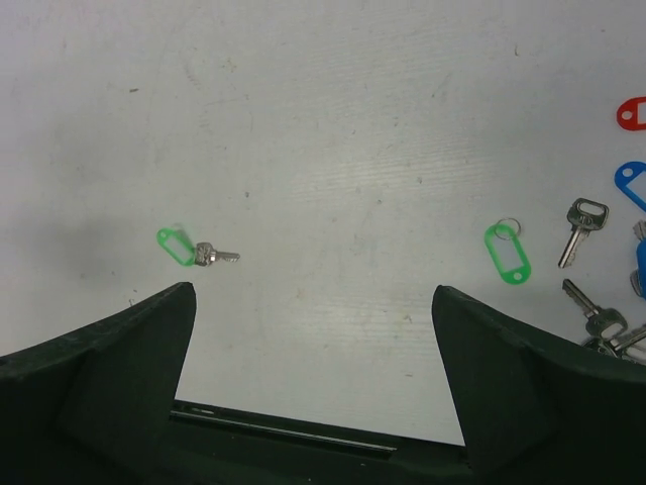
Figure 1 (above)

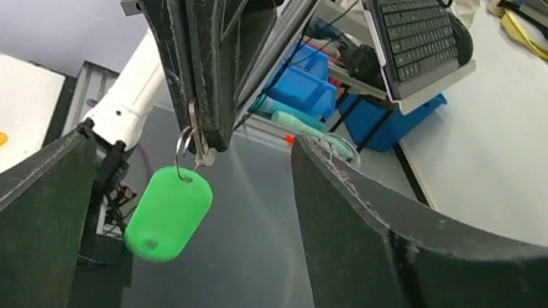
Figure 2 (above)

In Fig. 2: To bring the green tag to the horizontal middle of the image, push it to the right.
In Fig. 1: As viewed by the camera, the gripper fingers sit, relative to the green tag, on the left.
